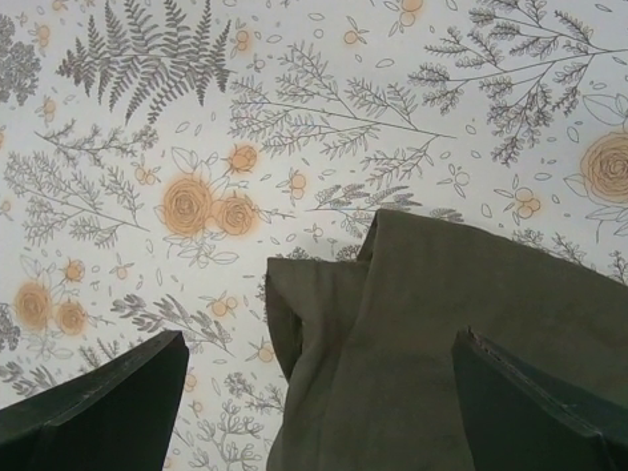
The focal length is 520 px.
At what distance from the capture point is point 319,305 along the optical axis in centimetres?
29.4

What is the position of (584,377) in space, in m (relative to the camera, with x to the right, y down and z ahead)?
(0.143, 0.075, 0.268)

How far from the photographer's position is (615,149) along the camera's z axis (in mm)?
288

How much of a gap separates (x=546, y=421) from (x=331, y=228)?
265mm

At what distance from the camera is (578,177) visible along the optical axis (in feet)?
0.965

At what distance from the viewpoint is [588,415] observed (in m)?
0.082

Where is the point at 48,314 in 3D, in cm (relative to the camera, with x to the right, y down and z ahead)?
(-22.0, 6.6, 43.1)

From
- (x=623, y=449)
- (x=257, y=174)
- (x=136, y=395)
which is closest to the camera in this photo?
(x=623, y=449)

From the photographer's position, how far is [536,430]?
88 millimetres

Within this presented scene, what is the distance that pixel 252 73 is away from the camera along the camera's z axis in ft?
1.208

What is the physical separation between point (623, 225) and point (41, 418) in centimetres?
29.8

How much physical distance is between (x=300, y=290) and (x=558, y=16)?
0.213 meters

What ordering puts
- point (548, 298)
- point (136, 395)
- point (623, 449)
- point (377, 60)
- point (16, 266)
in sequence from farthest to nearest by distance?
point (16, 266) > point (377, 60) > point (548, 298) > point (136, 395) > point (623, 449)

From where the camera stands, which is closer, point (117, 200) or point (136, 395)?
point (136, 395)

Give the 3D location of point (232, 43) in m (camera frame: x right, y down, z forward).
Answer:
(-0.057, -0.133, 0.374)

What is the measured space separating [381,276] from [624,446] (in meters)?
0.222

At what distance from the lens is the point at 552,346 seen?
275 millimetres

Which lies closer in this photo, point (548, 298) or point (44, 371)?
point (548, 298)

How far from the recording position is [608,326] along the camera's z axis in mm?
269

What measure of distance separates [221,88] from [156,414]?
29.5 centimetres

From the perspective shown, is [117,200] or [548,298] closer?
[548,298]

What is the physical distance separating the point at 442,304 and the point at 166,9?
290 mm

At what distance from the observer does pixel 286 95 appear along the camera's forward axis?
0.359 metres
